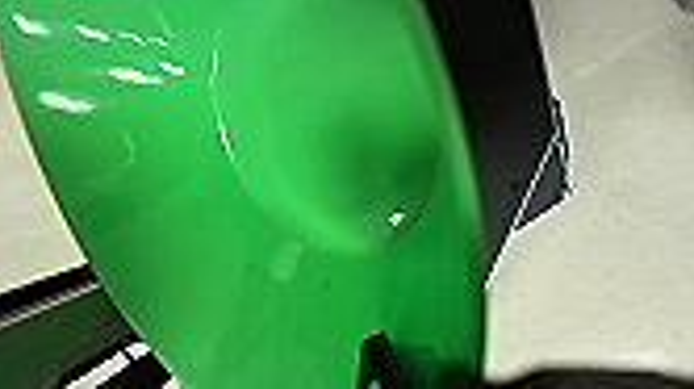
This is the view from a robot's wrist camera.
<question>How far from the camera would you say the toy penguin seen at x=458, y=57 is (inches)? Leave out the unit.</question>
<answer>Not visible.</answer>
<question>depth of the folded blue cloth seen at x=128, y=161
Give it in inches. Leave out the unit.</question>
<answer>Not visible.</answer>
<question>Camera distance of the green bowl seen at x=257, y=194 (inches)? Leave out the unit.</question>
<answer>7.8</answer>
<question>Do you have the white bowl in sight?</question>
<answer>No.</answer>
